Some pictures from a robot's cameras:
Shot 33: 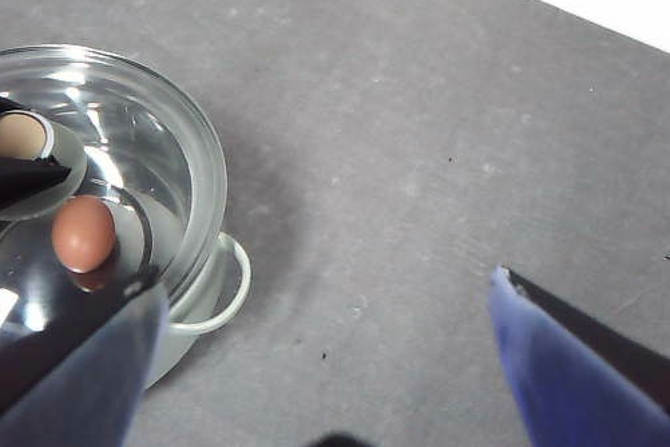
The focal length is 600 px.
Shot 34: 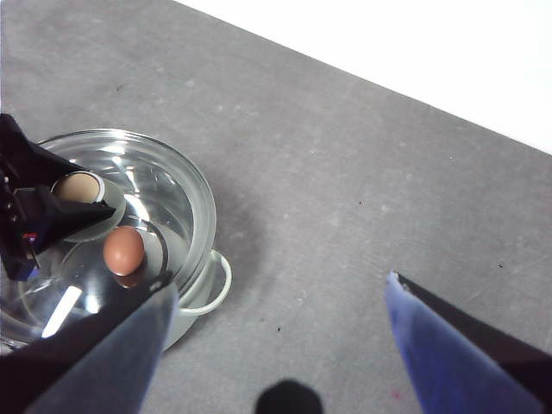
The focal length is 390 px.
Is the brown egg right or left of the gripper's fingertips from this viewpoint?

left

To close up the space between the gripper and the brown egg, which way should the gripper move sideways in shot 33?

left

